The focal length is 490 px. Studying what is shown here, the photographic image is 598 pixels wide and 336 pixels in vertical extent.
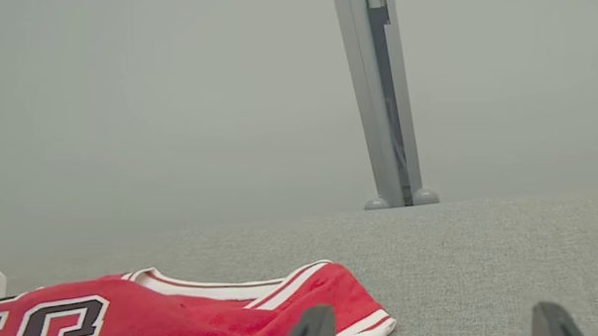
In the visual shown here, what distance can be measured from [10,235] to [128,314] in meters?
0.78

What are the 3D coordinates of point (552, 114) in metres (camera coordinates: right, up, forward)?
(0.335, 0.080, 0.628)

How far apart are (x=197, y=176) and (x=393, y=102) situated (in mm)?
312

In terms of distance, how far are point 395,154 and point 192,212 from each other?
0.33 meters

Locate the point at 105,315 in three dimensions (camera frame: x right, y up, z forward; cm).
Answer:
(-9.3, -7.3, 25.8)

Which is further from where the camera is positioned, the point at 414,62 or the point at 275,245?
the point at 414,62

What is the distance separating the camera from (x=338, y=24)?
2.189 feet

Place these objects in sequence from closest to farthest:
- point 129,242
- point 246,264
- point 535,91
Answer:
1. point 246,264
2. point 129,242
3. point 535,91

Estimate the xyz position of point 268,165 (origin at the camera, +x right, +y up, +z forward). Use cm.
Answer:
(-4.2, 0.3, 76.3)

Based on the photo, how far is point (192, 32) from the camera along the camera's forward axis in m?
0.72

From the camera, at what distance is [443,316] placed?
260mm

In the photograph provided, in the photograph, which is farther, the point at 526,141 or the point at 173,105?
the point at 173,105

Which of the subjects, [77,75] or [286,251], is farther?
[77,75]

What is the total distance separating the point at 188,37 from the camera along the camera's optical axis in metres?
0.72

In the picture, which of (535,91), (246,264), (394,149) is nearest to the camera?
(246,264)

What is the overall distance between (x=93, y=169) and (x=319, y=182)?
340 mm

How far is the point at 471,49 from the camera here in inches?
24.92

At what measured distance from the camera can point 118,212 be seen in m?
0.86

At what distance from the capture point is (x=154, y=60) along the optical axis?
748 millimetres

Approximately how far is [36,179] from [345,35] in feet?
1.75

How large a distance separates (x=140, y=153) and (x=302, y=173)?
0.776 ft

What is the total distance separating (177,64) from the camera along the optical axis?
0.74 metres

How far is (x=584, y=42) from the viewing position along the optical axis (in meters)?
0.59
